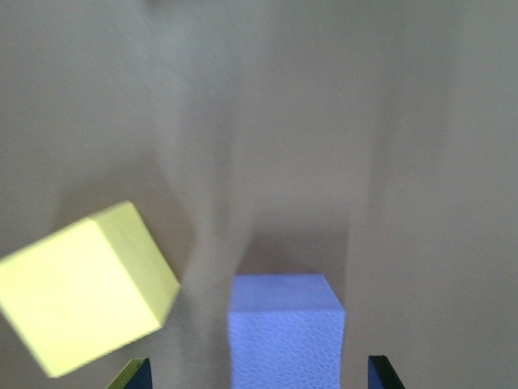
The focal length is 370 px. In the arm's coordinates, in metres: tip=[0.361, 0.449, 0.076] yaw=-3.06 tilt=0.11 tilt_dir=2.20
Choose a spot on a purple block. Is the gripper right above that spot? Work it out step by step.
Purple block: at (286, 343)
Spot straight below the gripper: (259, 337)
Gap right in the picture ≈ 0.014 m
Gap up in the picture ≈ -0.004 m
Picture right, in the arm's axes = (cos(yaw), sin(yaw)) = (cos(-3.06), sin(-3.06)) = (-0.997, -0.082)
Picture up, in the arm's axes = (-sin(yaw), cos(yaw)) = (0.082, -0.997)
Move = gap right · picture right + gap up · picture up = 0.014 · (-0.997, -0.082) + (-0.004) · (0.082, -0.997) = (-0.014, 0.003) m
Goal = tip + move = (0.361, 0.449) + (-0.014, 0.003) = (0.347, 0.452) m
Length of the move = √((-0.014)² + 0.003²) = 0.014 m
Lined up (within 0.02 m)? 0.014 < 0.02, so yes
